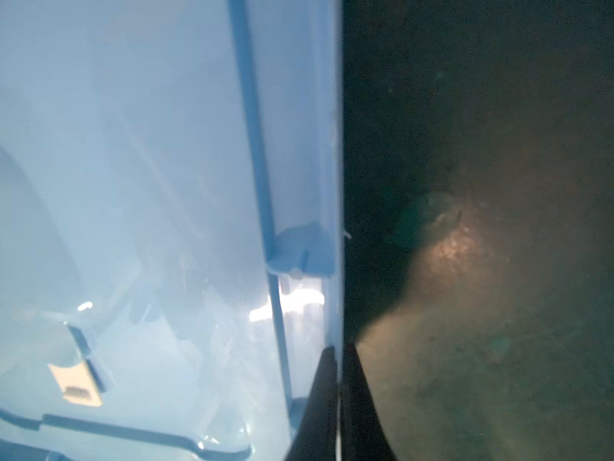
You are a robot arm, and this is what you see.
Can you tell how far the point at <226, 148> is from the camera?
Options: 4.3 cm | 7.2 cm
7.2 cm
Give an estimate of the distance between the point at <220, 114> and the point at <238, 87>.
0.8 cm
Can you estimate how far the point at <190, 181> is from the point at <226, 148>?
1.5 cm
